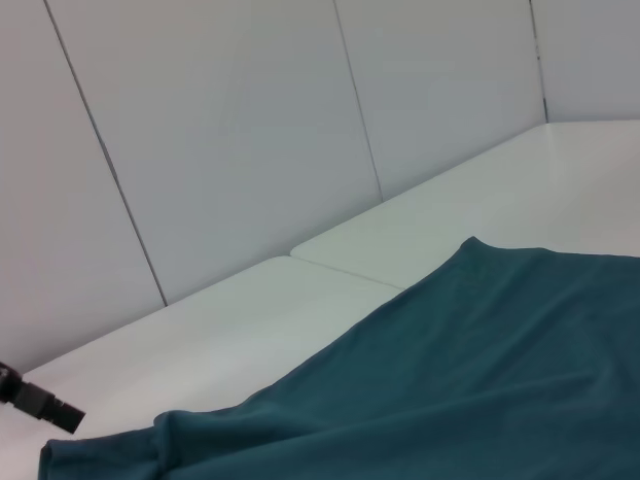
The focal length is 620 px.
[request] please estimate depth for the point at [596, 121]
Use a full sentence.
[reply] In this image, the depth of the point at [596, 121] is roughly 109.1 cm.
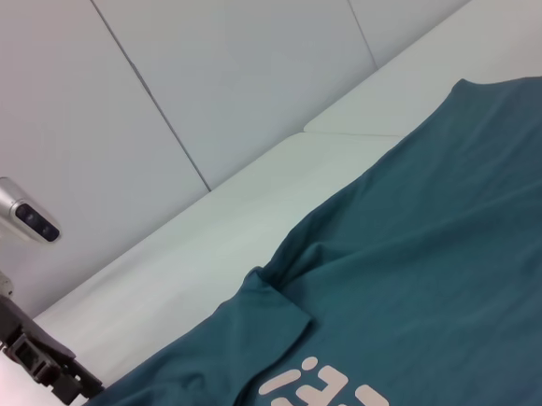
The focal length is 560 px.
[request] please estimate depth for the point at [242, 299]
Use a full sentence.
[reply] In this image, the depth of the point at [242, 299] is roughly 52.4 cm.
